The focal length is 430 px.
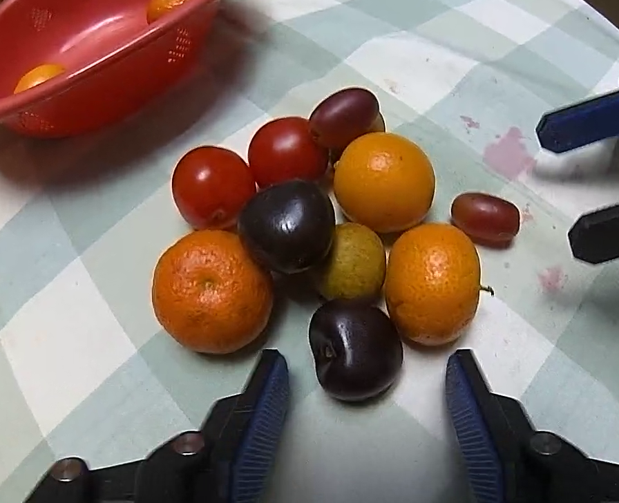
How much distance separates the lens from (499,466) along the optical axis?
6.9cm

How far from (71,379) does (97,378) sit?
0.040 feet

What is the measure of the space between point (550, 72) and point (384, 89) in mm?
105

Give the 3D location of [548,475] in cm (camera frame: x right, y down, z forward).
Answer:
(4.3, 4.2, 6.2)

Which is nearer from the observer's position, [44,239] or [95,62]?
[95,62]

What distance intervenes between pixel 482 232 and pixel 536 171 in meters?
0.053

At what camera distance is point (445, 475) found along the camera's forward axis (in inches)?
4.52

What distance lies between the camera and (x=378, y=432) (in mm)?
124

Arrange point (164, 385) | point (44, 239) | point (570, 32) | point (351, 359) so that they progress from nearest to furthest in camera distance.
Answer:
point (351, 359), point (164, 385), point (44, 239), point (570, 32)

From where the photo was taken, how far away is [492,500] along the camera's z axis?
0.224 ft

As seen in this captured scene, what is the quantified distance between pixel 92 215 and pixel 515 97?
207 millimetres

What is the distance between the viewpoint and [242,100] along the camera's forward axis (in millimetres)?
200

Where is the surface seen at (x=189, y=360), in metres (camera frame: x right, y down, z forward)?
(-0.042, 0.037, 0.139)

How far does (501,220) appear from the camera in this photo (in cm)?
14.3

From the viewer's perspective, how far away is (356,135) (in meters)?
0.146

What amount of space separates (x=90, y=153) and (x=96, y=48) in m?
0.106

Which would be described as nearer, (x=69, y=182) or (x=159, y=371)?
(x=159, y=371)

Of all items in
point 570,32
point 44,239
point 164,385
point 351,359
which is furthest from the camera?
point 570,32

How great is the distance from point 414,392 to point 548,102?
0.157 meters

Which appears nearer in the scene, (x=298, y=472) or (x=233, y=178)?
(x=298, y=472)

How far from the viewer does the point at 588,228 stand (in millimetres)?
103

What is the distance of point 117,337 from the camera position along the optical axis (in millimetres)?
145

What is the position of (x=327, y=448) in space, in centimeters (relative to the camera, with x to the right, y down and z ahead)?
(0.4, 6.1, 12.3)
